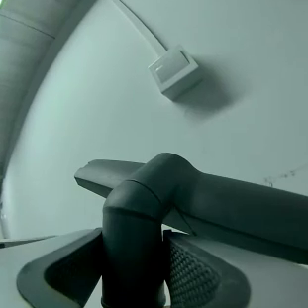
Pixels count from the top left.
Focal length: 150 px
Q1. The surface at (91, 213) is how far from the camera?
Options: 92.0 centimetres | 62.9 centimetres | 43.0 centimetres
A1. 43.0 centimetres

Q2. Assess if the surface at (79, 159) is at a larger distance from the camera than the surface at (66, 72).
Options: No | Yes
A2. No

Q3. Where along the depth axis is the surface at (59, 62), counting from the camera?
Options: 111.0 centimetres | 30.8 centimetres | 72.4 centimetres | 47.3 centimetres
A3. 72.4 centimetres

Q4. Estimate depth: the surface at (86, 57).
Options: 53.8 centimetres | 27.0 centimetres
A4. 53.8 centimetres

Q5. Say the depth of the surface at (236, 85).
Options: 89.5 centimetres | 47.1 centimetres | 24.8 centimetres
A5. 24.8 centimetres

Q6. Depth reading at the surface at (66, 78)?
Options: 127.7 centimetres | 62.4 centimetres
A6. 62.4 centimetres

Q7. How far does the surface at (66, 72) sit from the surface at (236, 85)?
Options: 17.6 centimetres | 36.8 centimetres | 76.7 centimetres
A7. 76.7 centimetres

